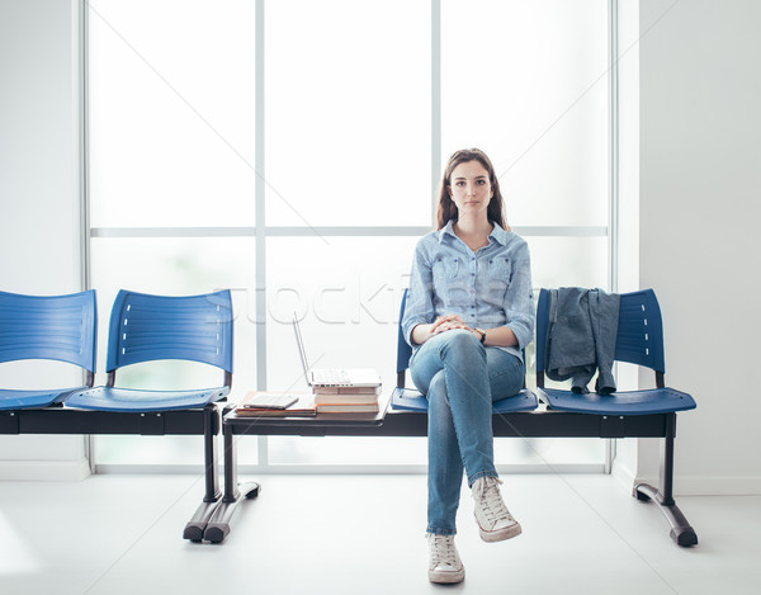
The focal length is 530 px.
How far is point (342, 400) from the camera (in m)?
1.915
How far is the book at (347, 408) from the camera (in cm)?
190.8
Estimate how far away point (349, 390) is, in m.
1.924
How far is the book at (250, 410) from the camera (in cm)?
190.2
